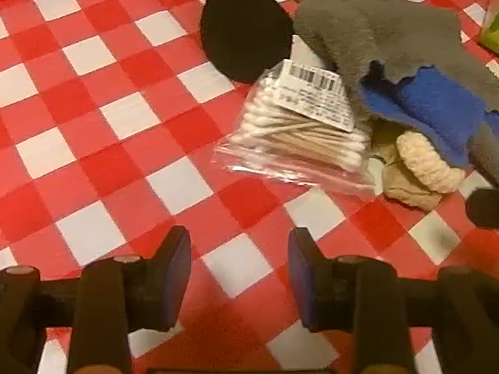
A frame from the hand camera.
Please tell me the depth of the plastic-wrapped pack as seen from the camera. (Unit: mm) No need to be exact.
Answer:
270
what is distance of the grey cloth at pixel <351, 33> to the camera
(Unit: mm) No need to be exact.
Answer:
263
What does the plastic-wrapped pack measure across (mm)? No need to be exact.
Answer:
76
